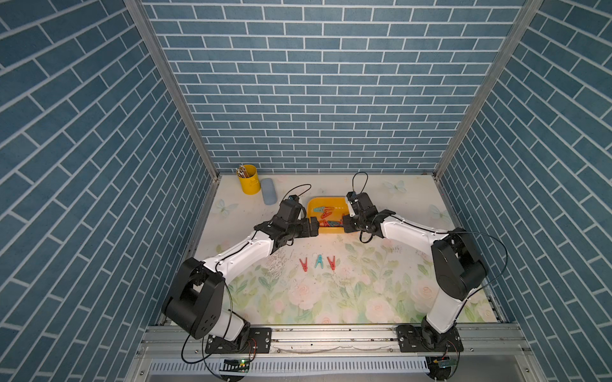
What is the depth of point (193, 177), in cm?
106.3
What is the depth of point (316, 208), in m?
1.080
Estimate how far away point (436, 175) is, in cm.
126.0
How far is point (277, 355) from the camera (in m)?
0.731
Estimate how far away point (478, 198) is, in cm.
97.6
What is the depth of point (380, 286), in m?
0.870
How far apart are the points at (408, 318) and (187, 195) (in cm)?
100.0
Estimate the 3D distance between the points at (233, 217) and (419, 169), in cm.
98.4
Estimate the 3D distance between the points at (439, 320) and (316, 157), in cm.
83.6
